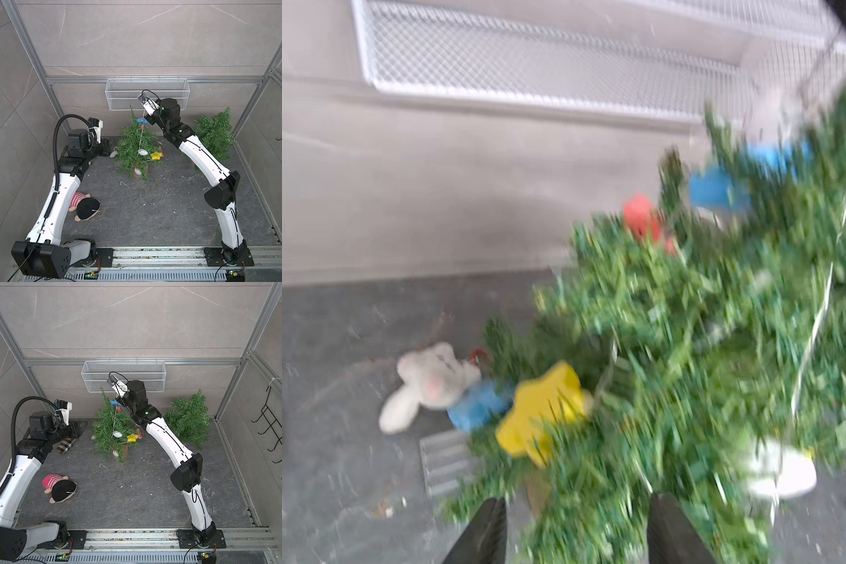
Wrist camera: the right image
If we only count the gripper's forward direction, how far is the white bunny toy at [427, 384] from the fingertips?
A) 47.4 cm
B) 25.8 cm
B
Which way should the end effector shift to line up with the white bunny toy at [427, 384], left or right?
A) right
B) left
B
